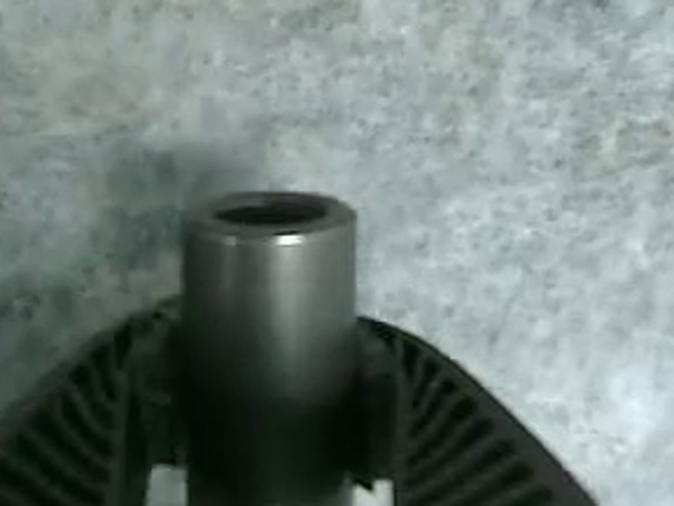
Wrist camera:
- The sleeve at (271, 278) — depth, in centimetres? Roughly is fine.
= 11
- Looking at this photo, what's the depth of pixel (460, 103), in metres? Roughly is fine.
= 0.16
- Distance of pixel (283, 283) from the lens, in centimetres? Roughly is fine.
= 11
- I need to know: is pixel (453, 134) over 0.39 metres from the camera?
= No.
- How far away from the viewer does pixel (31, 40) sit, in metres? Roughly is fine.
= 0.15
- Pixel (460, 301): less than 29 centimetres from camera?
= Yes.
